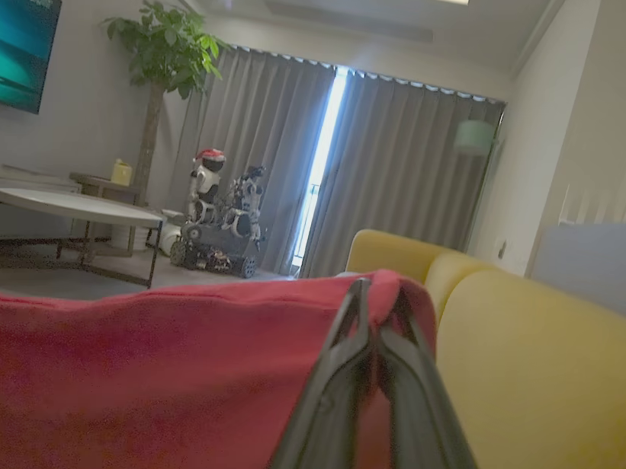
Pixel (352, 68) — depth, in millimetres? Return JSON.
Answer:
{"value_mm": 3612}
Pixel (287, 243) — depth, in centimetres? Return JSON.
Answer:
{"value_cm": 379}
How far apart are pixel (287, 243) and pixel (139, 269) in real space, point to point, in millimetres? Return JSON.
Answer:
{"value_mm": 1368}
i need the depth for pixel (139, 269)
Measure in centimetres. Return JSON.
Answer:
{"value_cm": 284}
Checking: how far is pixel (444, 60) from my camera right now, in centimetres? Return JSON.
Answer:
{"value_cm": 339}
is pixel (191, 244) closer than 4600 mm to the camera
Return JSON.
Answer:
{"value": true}
